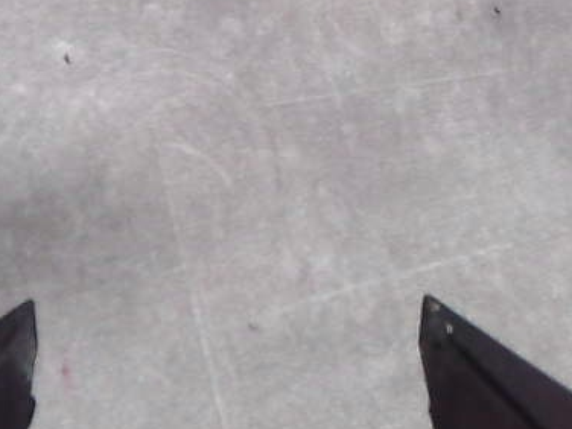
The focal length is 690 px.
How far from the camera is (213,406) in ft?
0.828

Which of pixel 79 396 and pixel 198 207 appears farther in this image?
pixel 198 207

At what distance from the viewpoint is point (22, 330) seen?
0.367 feet

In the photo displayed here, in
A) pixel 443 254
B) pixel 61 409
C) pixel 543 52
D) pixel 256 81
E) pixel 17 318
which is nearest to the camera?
pixel 17 318

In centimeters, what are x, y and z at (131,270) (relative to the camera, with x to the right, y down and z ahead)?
(-5.6, 2.0, 24.8)

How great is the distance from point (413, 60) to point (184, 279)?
15.2 cm

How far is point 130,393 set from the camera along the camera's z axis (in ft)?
0.789

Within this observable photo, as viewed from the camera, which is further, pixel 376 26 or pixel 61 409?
pixel 376 26

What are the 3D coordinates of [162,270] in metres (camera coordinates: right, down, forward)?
(-0.046, 0.020, 0.253)

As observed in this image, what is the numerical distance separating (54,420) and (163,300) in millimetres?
53

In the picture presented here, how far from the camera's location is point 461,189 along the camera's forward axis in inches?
12.58

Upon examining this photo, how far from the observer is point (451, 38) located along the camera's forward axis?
0.335 metres

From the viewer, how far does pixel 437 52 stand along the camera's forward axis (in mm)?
330

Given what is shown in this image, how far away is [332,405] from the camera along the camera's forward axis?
272mm

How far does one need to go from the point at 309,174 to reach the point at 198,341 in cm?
8.3

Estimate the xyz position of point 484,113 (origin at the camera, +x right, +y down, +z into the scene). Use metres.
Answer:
(0.094, -0.048, 0.335)

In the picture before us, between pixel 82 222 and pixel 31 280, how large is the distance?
2.7 centimetres

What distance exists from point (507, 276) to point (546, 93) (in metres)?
0.099

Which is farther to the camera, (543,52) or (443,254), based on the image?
(543,52)

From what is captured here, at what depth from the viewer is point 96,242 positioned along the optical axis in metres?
0.245

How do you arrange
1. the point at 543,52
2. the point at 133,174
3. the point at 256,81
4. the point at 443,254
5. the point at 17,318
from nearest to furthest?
the point at 17,318
the point at 133,174
the point at 256,81
the point at 443,254
the point at 543,52

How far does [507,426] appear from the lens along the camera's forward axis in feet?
0.315

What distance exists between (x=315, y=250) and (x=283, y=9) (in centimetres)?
10.6
